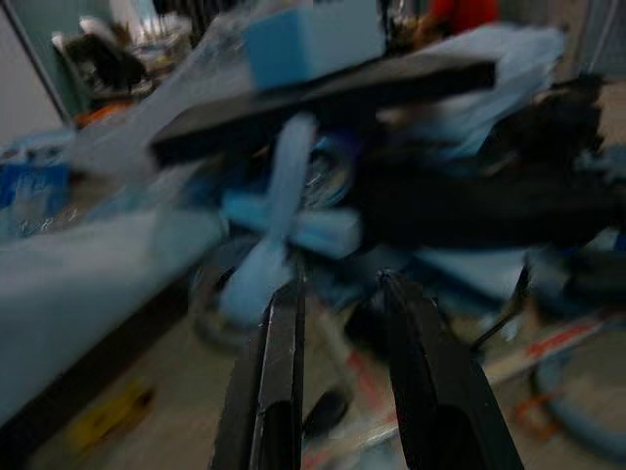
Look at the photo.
> How far away from the viewer does the point at (276, 226) sit? Reply in plain English.
The camera is 257 millimeters from the point at (276, 226).
> Estimate depth: the point at (215, 52). Reply in plain English.
It's 339 millimeters away.
> Of the two, the point at (276, 192) and the point at (290, 307), which is closest to the camera? Reply in plain English.
The point at (290, 307).
